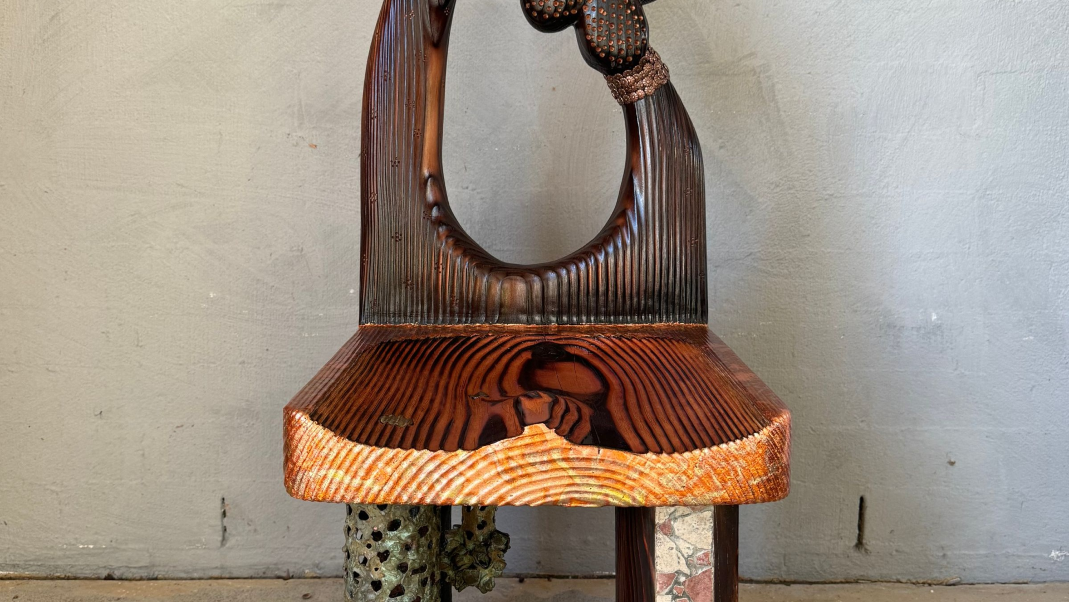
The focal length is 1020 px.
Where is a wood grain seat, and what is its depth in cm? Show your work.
Pixel: (538, 419)
Edge pixels: (285, 419), (786, 423)
Apparent size = √((786 - 285)² + (423 - 419)²) = 501 px
Real size ≈ 45.0 cm
Distance from the camera = focal length · real size / apparent size = 1020 · 45.0 / 501 = 91.6 cm
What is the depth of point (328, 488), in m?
0.90
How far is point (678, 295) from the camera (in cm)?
121.2
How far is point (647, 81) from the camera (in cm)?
121.5
